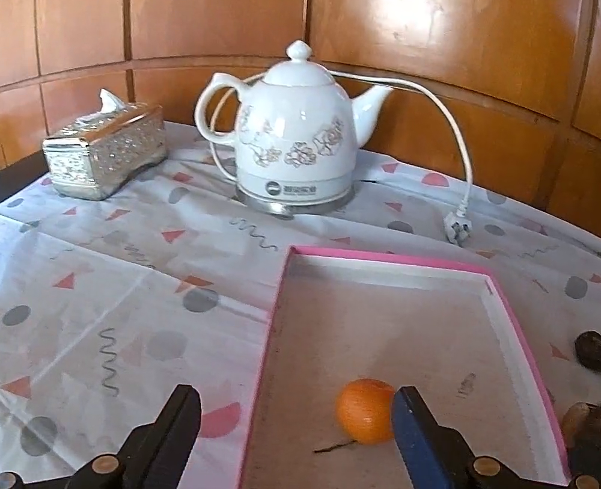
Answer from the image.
Assess if the surface at 336,286 is at a larger distance from the camera than the surface at 217,141. Yes or no? no
Does the surface at 501,178 appear closer to the camera than the surface at 97,47 in this picture? Yes or no? yes
What distance is the surface at 479,298 from the camera at? approximately 12.0 inches
what is distance of the surface at 20,153 to the camera approximately 36.0 inches
Depth of the surface at 258,171 from the viewer? approximately 16.1 inches
Compute the norm of the vector from the surface at 20,153 to the surface at 336,286. approximately 45.6 inches
